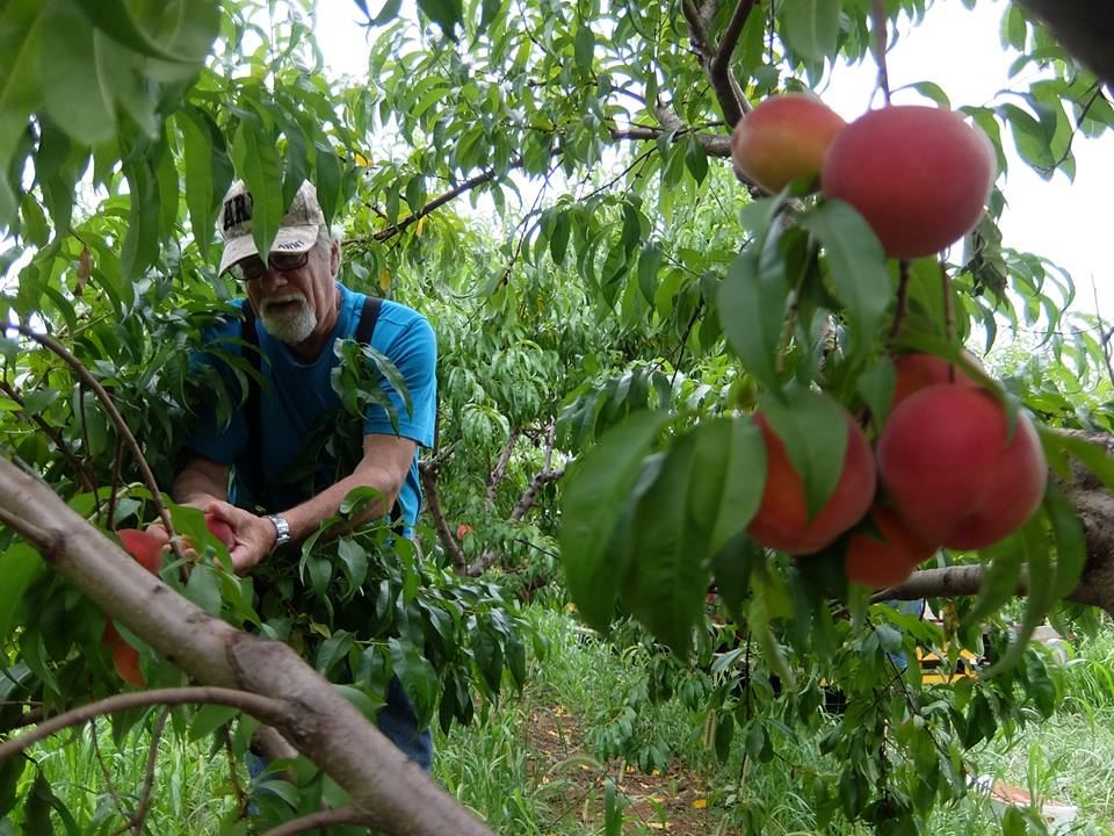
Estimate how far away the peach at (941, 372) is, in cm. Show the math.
Endpoints: (893, 390), (981, 365)
True size: about 4.2 cm
Apparent size = sqrt((981 - 893)^2 + (390 - 365)^2) = 91 px
Focal length: about 950 px
Distance from the camera = focal length * true size / apparent size = 950 * 4.2 / 91 = 43.8 cm
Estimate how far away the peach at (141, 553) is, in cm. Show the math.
Endpoints: (118, 531), (160, 564)
True size: about 4.6 cm
Apparent size = sqrt((160 - 118)^2 + (564 - 531)^2) = 53 px
Distance from the camera = focal length * true size / apparent size = 950 * 4.6 / 53 = 82.5 cm
